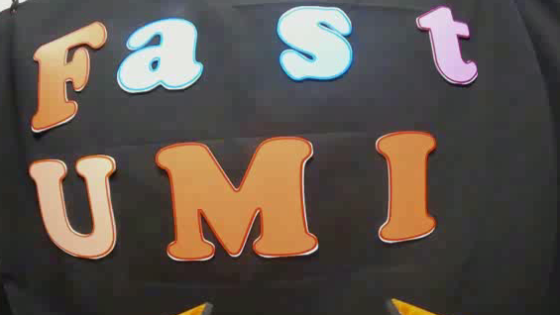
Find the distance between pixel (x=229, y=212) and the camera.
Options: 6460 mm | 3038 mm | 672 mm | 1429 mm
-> 672 mm
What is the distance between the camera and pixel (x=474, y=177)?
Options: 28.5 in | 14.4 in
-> 28.5 in
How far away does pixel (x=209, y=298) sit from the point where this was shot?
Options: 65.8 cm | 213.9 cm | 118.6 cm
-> 65.8 cm
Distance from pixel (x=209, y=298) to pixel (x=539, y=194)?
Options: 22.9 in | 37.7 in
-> 37.7 in
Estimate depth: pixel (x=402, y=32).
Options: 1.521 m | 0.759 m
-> 0.759 m
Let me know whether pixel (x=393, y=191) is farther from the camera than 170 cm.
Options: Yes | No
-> No
